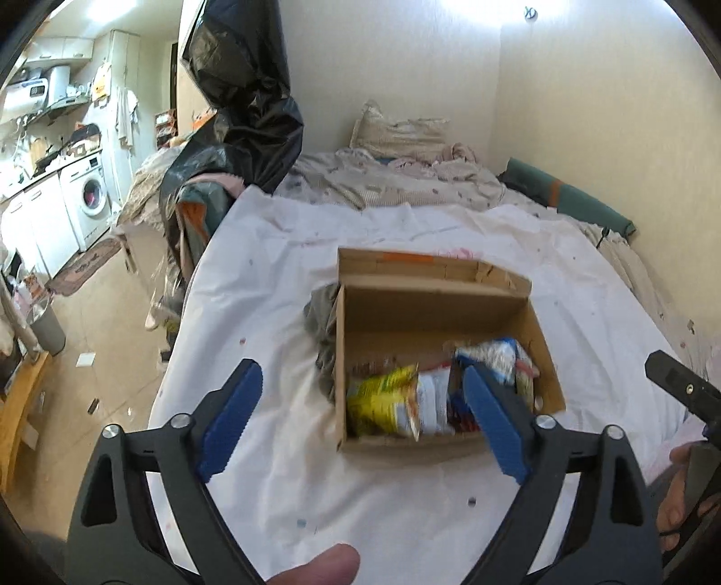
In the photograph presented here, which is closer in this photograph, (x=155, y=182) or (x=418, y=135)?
(x=155, y=182)

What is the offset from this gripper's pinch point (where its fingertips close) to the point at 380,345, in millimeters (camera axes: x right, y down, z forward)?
(27, 48, 269)

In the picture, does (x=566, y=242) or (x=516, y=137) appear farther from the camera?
(x=516, y=137)

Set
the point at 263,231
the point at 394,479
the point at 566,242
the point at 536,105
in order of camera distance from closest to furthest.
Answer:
the point at 394,479 < the point at 263,231 < the point at 566,242 < the point at 536,105

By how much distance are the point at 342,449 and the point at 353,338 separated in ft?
0.54

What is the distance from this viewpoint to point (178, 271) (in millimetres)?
615

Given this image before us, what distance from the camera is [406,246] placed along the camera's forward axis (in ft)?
2.31

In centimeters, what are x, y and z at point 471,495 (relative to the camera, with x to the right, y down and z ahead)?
(13.1, 24.8, 24.5)

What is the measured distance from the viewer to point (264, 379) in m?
0.36

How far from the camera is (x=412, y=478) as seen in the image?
0.880ft

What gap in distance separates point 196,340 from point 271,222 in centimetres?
35.8

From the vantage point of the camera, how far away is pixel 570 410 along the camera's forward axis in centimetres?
32.4

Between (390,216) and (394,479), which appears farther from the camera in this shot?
(390,216)

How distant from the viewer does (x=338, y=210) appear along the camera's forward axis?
87.5 centimetres

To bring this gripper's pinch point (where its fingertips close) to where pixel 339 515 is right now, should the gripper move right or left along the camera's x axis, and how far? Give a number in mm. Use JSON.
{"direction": "left", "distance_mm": 24}

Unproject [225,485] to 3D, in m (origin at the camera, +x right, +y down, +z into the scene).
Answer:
(-0.156, 0.226, 0.229)

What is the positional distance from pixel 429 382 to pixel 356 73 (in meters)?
1.63

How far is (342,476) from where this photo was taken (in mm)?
266

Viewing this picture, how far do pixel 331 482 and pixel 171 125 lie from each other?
12.526 ft

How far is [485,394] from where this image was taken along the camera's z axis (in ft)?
0.29

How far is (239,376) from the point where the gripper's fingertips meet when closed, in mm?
59

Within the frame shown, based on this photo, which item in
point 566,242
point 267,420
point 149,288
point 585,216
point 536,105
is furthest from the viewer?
point 536,105

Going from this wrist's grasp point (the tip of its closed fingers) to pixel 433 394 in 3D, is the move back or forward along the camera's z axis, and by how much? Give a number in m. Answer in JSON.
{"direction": "forward", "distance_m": 0.173}

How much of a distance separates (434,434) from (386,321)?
0.558ft

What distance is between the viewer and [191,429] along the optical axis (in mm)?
64

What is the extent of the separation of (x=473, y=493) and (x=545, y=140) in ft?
5.59

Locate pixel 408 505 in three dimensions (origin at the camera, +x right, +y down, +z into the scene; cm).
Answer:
(5.2, 24.4, 23.9)
